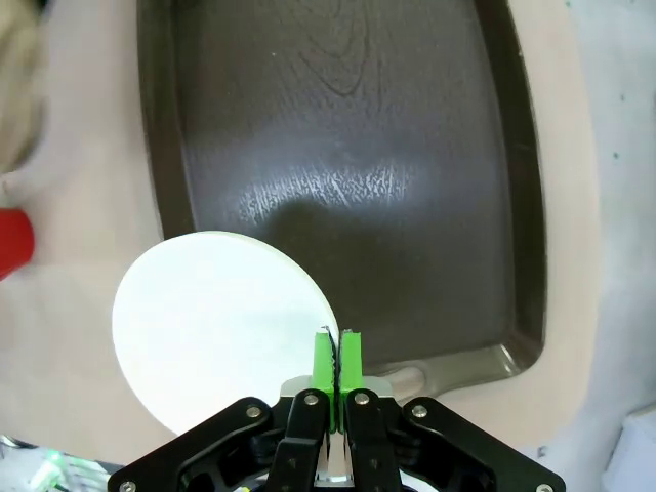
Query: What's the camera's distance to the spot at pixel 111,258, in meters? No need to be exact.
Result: It's 0.30 meters away.
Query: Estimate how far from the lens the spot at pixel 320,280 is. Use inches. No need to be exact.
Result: Its depth is about 11 inches.
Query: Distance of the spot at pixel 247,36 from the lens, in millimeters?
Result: About 252 millimeters.
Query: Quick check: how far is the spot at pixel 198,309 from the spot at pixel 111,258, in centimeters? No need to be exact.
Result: Around 19 centimeters, point to point.
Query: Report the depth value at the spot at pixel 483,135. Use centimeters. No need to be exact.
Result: About 26 centimeters.
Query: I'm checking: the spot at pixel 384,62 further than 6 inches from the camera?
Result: yes
